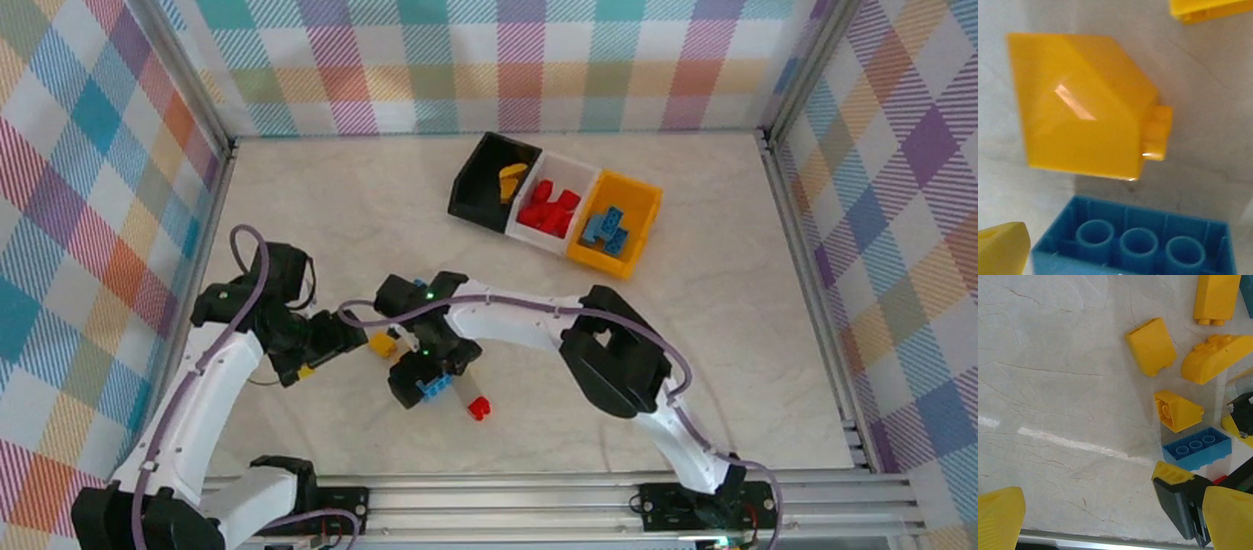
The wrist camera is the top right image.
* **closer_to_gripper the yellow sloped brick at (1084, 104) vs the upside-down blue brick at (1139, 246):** The upside-down blue brick
